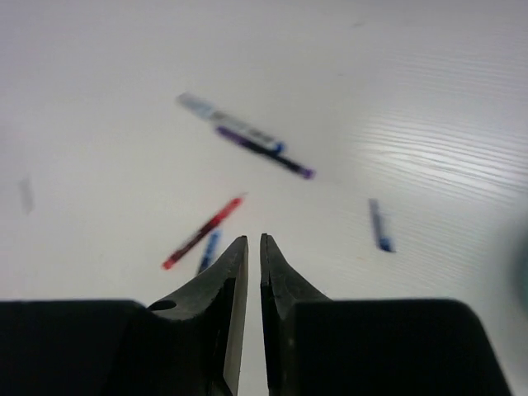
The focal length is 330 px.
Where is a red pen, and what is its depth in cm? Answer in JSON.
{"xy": [233, 204], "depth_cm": 34.0}
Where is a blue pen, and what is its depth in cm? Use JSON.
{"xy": [206, 263], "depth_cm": 10.7}
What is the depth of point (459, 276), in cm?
28.0
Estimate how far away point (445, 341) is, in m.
0.03
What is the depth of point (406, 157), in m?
0.30
